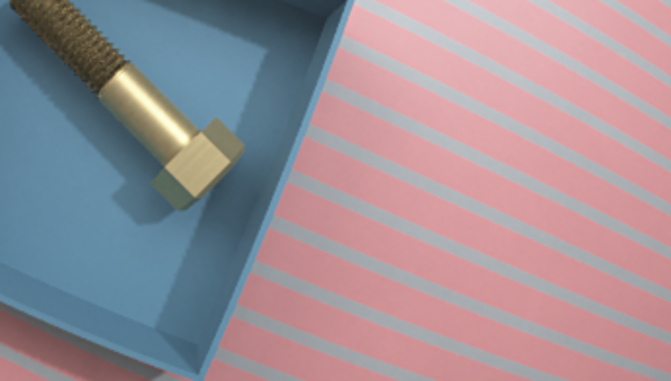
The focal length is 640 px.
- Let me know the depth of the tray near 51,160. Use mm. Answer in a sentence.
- The depth of the tray near 51,160 is 192mm.
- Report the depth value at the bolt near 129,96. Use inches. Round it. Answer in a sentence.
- Relative to the camera, the bolt near 129,96 sits at a depth of 7in.
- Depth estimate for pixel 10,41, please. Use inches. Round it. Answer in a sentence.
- Seen from the camera, pixel 10,41 lies at a depth of 7in.
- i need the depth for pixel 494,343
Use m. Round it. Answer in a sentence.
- Pixel 494,343 appears at a camera distance of 0.23m.
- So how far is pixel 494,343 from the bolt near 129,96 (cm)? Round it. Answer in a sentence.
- Going straight from pixel 494,343 to the bolt near 129,96 covers 16cm.
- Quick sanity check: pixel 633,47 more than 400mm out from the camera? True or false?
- False.
